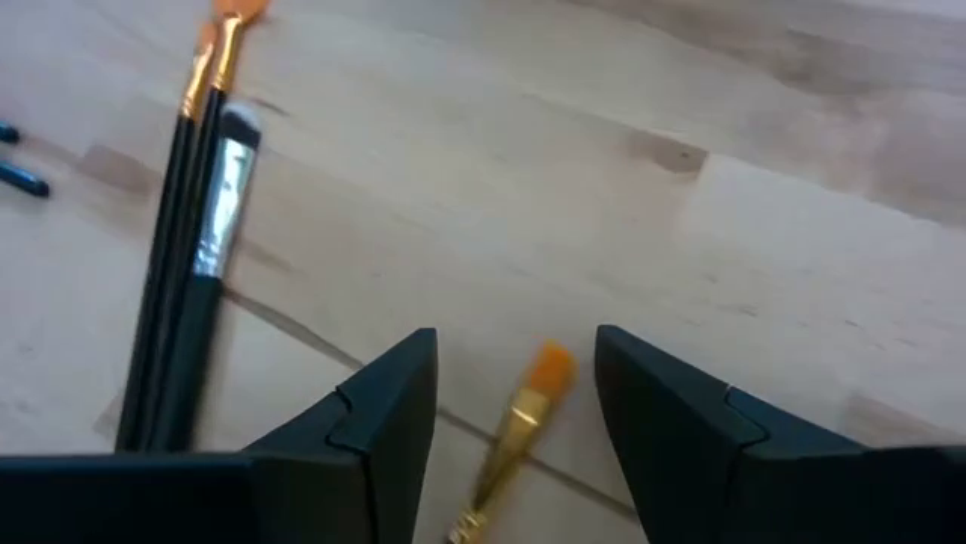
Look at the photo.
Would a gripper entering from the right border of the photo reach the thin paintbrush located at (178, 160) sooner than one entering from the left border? no
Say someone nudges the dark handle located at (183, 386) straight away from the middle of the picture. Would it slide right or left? left
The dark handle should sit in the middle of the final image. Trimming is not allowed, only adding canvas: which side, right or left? left
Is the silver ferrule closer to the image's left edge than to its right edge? yes
